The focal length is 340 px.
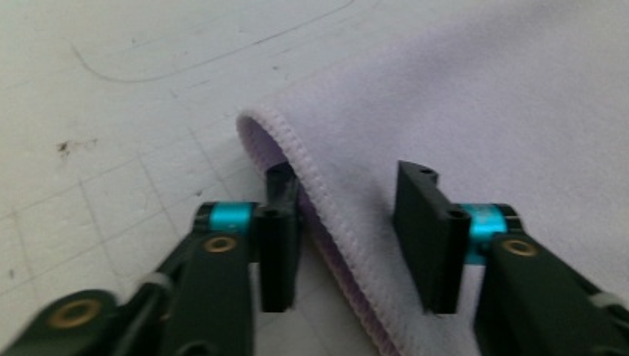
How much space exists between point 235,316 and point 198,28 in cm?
14.5

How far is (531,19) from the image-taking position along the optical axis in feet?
0.57

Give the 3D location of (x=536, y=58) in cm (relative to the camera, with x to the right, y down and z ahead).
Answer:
(10.9, -5.9, 16.4)

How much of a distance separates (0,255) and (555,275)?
0.14m

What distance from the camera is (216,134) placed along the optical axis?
0.13 meters

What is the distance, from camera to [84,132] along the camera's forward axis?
0.402 ft

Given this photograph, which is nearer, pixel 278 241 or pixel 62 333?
pixel 62 333

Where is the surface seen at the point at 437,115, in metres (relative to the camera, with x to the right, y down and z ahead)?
(0.047, -0.024, 0.129)

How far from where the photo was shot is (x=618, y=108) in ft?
0.49

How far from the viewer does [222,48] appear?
0.15 meters

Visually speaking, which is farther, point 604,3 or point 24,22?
point 604,3

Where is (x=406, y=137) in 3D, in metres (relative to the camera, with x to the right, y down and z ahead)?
(0.032, -0.014, 0.116)

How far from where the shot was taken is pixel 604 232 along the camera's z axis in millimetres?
104

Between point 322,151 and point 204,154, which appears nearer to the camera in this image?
point 322,151

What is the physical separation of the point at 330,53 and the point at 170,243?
0.346ft

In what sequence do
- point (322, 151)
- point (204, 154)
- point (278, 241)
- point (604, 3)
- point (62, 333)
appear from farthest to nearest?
point (604, 3) > point (204, 154) > point (322, 151) > point (278, 241) > point (62, 333)

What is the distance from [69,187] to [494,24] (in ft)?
0.64

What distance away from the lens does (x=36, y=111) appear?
0.412ft

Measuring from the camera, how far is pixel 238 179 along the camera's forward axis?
11.6cm

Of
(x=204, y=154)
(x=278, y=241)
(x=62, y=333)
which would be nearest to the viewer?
(x=62, y=333)

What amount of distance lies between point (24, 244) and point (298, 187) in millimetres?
85

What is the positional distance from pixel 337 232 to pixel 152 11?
0.480ft

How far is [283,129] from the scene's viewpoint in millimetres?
89
